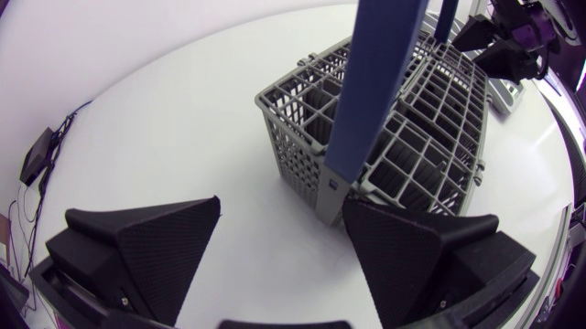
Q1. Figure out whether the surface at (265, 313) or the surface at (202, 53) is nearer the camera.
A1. surface at (265, 313)

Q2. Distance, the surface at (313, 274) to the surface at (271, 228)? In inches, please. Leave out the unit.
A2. 2.5

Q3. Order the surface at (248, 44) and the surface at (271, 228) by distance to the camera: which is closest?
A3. surface at (271, 228)

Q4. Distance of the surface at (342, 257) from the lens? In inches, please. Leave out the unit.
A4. 7.0

